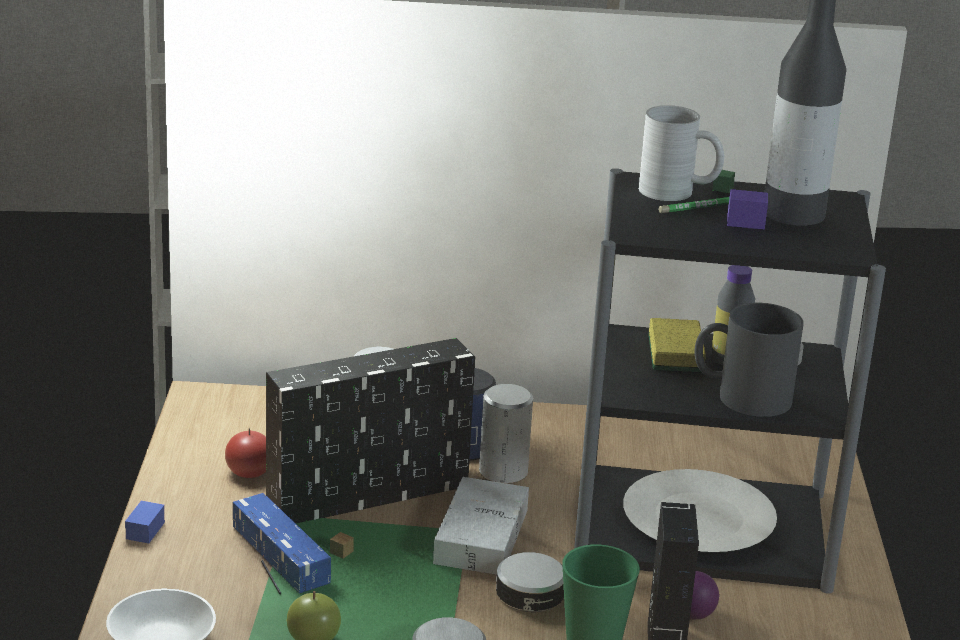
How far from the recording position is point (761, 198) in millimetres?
2237

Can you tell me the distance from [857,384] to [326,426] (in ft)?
2.162

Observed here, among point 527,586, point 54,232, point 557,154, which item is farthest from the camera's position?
point 54,232

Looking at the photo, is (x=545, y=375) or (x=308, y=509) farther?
(x=545, y=375)

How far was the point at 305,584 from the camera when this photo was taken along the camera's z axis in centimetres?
229.3

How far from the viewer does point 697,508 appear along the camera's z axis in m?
2.484

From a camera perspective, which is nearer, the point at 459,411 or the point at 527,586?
the point at 527,586

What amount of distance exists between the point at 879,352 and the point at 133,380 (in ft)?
6.332

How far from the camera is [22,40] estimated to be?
528.7cm

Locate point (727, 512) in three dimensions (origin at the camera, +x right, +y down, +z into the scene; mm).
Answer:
(323, 251, 2479)

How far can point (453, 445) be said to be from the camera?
2.494 meters

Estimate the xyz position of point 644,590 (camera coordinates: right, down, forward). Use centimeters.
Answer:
(20.3, 33.4, 234.0)

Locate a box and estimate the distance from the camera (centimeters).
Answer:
[673,572], 214.1 centimeters

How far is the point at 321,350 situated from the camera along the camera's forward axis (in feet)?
9.161

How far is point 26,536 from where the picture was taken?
401.5cm

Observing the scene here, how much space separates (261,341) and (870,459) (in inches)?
83.72

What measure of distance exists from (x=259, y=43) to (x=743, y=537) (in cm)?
92.7

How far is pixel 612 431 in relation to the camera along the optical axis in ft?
8.822

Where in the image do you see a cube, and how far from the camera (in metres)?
(724, 181), 2.334 metres
